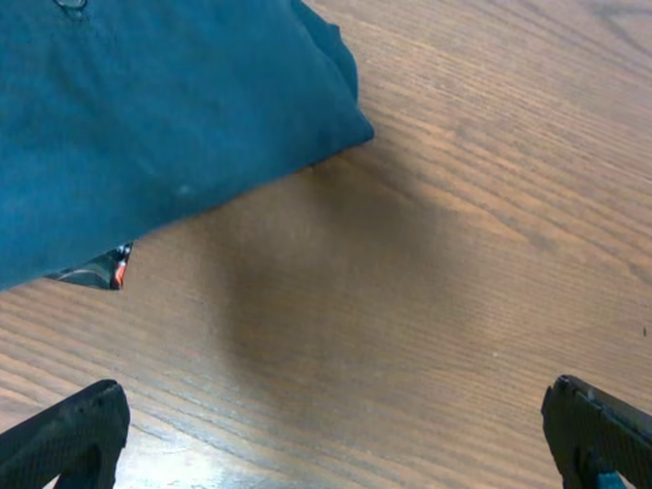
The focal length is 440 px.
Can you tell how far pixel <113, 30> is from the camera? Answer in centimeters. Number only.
22.3
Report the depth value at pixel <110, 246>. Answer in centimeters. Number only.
21.8
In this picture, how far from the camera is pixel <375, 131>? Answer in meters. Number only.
0.315
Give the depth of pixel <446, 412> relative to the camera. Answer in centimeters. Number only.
26.3
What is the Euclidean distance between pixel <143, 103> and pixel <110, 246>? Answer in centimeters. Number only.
7.2
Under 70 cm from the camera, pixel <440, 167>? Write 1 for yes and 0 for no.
1
